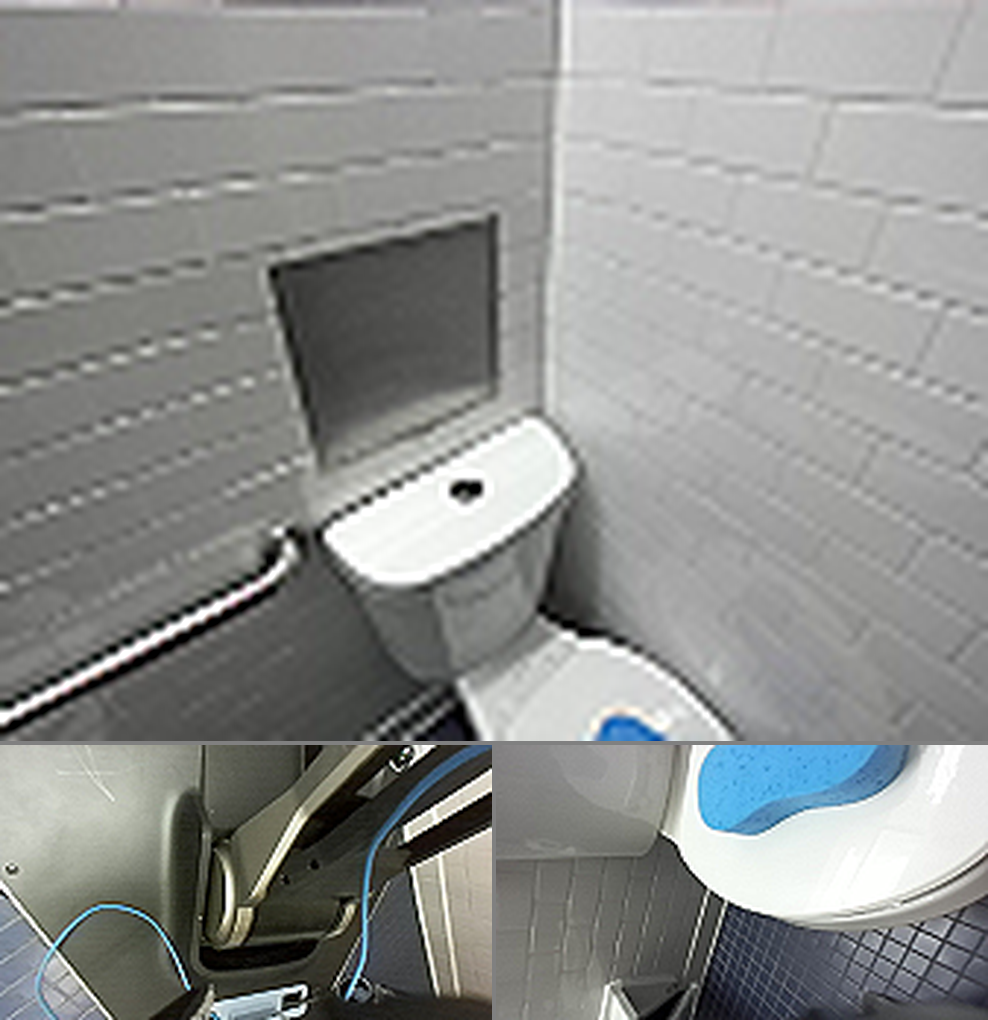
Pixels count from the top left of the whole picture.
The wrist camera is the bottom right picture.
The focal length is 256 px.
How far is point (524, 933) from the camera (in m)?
0.671
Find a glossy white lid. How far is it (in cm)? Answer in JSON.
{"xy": [848, 869], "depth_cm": 26.9}
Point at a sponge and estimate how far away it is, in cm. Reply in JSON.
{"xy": [790, 781], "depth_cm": 25.9}
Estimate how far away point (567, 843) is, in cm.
53.0
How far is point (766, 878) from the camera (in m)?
0.351
